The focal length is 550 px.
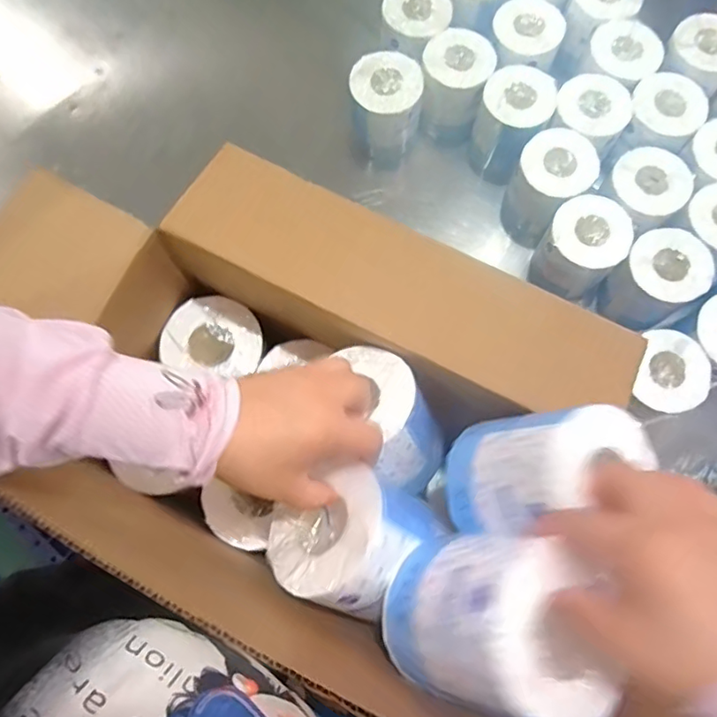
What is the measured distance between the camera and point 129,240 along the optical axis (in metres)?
0.45

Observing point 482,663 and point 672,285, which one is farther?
point 672,285

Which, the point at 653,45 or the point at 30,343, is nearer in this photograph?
the point at 30,343

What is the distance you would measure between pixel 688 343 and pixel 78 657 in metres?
0.67

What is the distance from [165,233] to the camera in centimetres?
45.7

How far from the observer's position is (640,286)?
26.92 inches

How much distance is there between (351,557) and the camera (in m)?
0.35

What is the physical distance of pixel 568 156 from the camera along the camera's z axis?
0.72 m

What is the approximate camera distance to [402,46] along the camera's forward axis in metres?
0.81

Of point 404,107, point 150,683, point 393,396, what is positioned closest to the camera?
point 150,683

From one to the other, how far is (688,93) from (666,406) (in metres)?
0.43

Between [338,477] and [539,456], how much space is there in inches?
5.46

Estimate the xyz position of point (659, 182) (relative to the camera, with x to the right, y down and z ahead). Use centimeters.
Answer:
(38.4, -22.5, 71.0)

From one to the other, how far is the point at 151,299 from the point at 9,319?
0.20m

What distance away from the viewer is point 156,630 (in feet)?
0.80

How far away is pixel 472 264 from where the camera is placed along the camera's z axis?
470 millimetres

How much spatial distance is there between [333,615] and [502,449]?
0.18 m

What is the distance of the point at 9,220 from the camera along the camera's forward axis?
41.7 cm

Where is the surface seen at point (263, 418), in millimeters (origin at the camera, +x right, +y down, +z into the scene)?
(-58, 37, 336)

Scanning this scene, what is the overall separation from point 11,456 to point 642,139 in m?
0.83

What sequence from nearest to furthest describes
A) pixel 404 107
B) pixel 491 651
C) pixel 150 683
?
pixel 150 683 < pixel 491 651 < pixel 404 107

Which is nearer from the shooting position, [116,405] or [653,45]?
[116,405]

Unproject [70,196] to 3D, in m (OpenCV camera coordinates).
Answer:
(-0.224, -0.126, 0.428)
